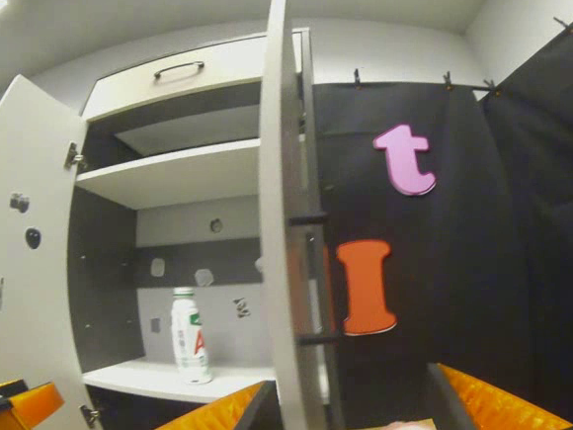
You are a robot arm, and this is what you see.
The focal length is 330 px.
Distance of the point at 423,343 from the lens?
82.4 centimeters
For this image, is the point at 175,186 less than 45 centimeters away from the camera? Reply YES or NO.
NO
Now determine: the point at 357,99 or the point at 282,333, which is farther from the camera?
the point at 357,99
Do you think the point at 472,247 or the point at 341,154 is closer to the camera?
the point at 472,247
For this image, determine the depth of the point at 495,332.
77.3 centimeters
